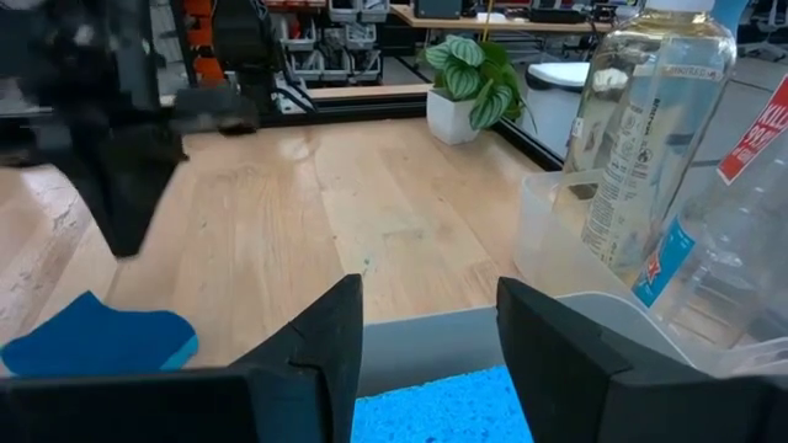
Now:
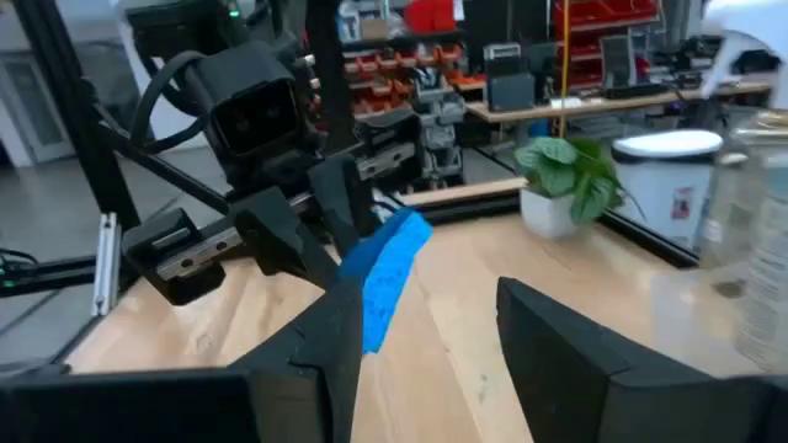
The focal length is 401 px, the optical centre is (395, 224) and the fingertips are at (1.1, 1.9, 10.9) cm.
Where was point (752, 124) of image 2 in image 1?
[627, 25]
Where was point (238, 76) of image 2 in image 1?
out of view
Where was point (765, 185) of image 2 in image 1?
[628, 94]
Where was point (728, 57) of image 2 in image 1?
out of view
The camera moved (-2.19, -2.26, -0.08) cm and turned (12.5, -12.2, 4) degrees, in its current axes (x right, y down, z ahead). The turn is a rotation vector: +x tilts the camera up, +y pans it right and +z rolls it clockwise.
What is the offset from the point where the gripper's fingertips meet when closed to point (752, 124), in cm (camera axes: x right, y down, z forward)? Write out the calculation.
Same point in image 1: (627, 25)
Lens distortion: small, but the shift is too small to rely on once the turn is undone
Estimated depth: about 22.2 cm
Right of the camera: about 20.1 cm
Down from the camera: about -5.6 cm
Offset = (right, down, depth) - fingertips = (20.1, -5.6, 22.2) - (1.1, 1.9, 10.9) = (19.0, -7.5, 11.3) cm
Would closing now pinch that exact spot? no
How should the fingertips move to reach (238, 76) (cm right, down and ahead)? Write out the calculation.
Same point in image 1: out of view, so can't triangulate
Estimated depth: about 20.2 cm
Right of the camera = (x - centre x) * depth / focal length = (238 - 395) * 20.2 / 401 = -7.9 cm
Down from the camera = (y - centre y) * depth / focal length = (76 - 224) * 20.2 / 401 = -7.5 cm
Offset = (right, down, depth) - fingertips = (-7.9, -7.5, 20.2) - (1.1, 1.9, 10.9) = (-9.0, -9.4, 9.3) cm
Would closing now pinch that exact spot? no
